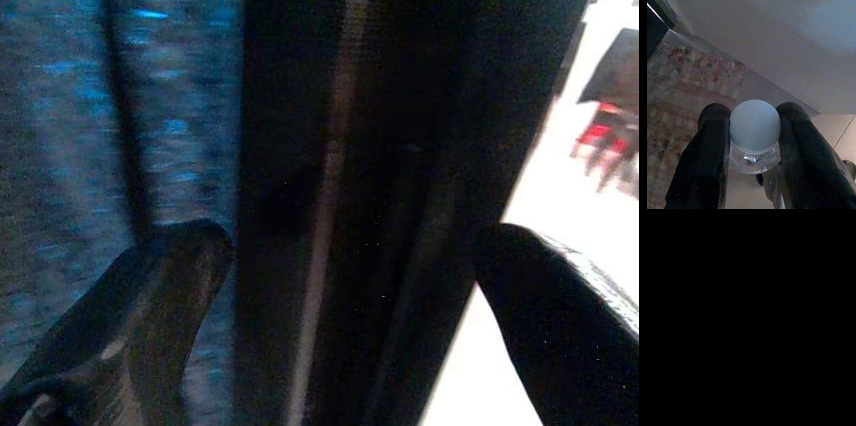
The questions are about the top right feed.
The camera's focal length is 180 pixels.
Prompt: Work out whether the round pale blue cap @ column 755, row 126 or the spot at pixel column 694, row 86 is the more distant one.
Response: The spot at pixel column 694, row 86

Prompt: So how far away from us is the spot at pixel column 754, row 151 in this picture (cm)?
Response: 8.5 cm

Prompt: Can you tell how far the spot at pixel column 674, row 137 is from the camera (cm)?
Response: 65.2 cm

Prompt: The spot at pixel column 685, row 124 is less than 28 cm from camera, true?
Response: No

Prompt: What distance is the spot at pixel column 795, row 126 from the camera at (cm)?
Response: 7.7 cm

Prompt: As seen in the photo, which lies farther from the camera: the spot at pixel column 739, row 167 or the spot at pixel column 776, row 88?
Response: The spot at pixel column 776, row 88

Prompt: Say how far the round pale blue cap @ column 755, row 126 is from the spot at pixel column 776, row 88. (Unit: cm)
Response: 59.1 cm

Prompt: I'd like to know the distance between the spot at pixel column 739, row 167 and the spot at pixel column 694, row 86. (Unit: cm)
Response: 60.6 cm

